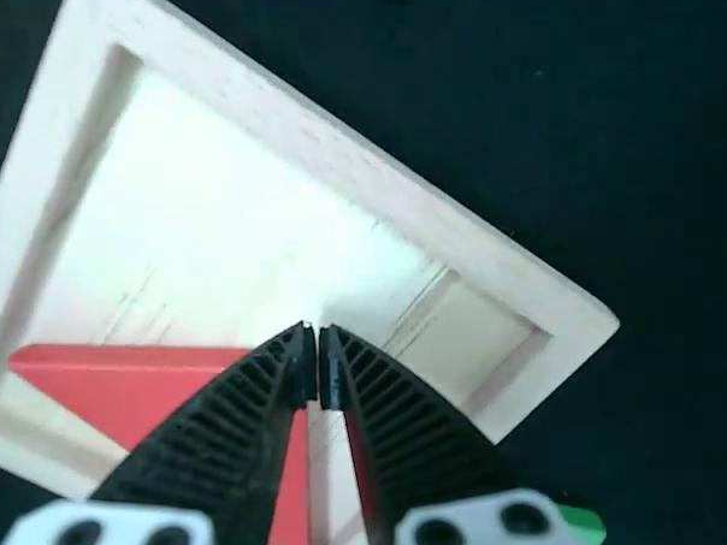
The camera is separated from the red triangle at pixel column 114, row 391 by 5.7 in.
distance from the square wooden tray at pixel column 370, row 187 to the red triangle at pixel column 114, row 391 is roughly 3.5 in
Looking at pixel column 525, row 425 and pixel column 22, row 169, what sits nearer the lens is pixel column 22, row 169.
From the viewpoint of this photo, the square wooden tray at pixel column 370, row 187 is 4.7 in away.
